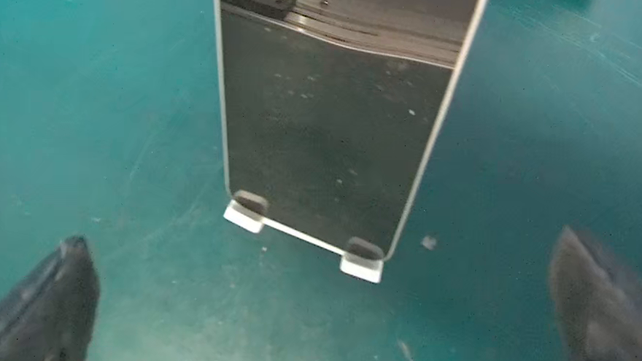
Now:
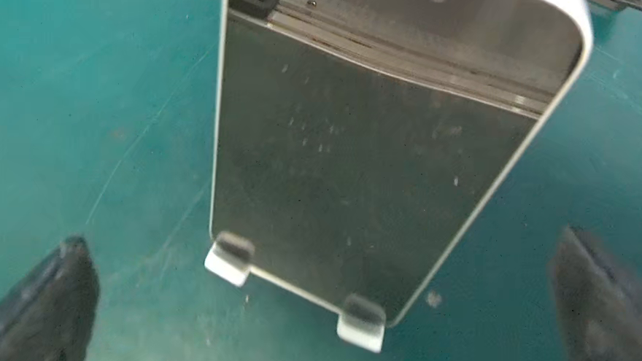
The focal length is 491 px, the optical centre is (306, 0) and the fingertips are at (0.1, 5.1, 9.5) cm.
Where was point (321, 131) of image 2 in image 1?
[310, 102]
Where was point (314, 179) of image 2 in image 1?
[309, 143]
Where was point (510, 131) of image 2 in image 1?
[442, 84]
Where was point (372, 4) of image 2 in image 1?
out of view
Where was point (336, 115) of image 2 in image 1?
[322, 88]
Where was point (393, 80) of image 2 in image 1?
[365, 55]
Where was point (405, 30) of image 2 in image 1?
[366, 7]
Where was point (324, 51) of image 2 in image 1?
[308, 35]
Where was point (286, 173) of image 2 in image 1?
[285, 139]
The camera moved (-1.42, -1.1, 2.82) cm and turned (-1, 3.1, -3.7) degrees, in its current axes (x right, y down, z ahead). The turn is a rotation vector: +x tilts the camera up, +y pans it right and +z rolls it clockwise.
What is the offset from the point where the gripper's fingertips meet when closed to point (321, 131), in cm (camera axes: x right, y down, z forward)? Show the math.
Same point in image 1: (310, 102)
Lens distortion: small
Without the rotation = (310, 102) rotated by (1, -3.1, 3.7) degrees = (277, 92)
Shift in x = 277 − 321 = -44 px
Pixels from centre = 277 − 306 = -29 px
Depth = (focal length × move right − pixels from centre × move ahead) / shift = (491 × (-1.42) − (-29) × 2.82) / (-44) = (-697.22 − (-81.78)) / (-44) = -615.44 / (-44) = 14.0 cm
Right of the camera ≈ 0.4 cm
Down from the camera ≈ 3.5 cm
From the fingertips = (right, down, depth) − fingertips = (0.4, 3.5, 14.0) − (0.1, 5.1, 9.5) = (0.3, -1.6, 4.5) cm
Between the fingers? no
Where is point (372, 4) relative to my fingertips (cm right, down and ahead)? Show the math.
Same point in image 1: out of view, so can't triangulate
Depth by eye ≈ 11.1 cm
Right of the camera = (x − centre x) × depth / focal length = (372 − 306) × 11.1 / 491 = 1.5 cm
Down from the camera = (y − centre y) × depth / focal length = (4 − 0) × 11.1 / 491 = 0.1 cm
From the fingertips = (right, down, depth) − fingertips = (1.5, 0.1, 11.1) − (0.1, 5.1, 9.5) = (1.4, -5.0, 1.6) cm
Between the fingers? no
